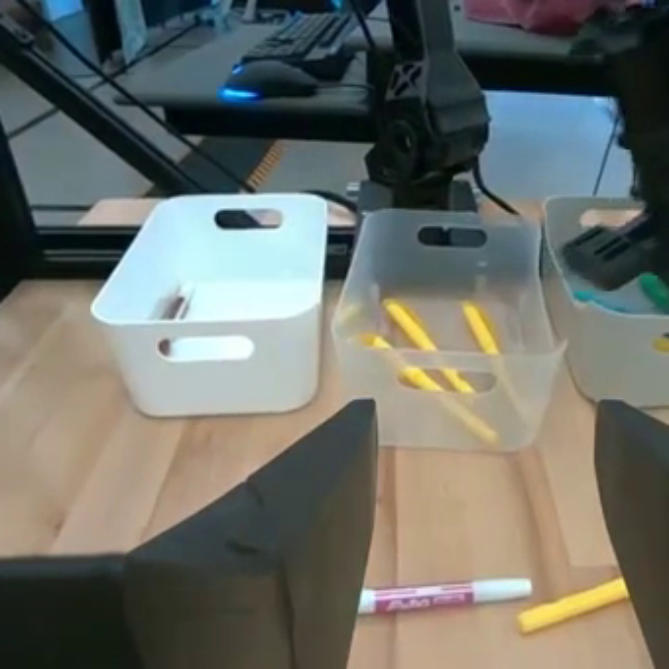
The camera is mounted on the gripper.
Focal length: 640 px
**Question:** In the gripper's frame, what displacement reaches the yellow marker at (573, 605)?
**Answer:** 59 millimeters to the right / 185 millimeters down / 147 millimeters forward

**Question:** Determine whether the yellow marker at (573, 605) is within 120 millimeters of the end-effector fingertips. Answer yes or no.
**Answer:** no

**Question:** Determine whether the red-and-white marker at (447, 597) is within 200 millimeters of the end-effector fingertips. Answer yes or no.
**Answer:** no

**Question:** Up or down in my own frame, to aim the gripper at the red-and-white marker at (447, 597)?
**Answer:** down

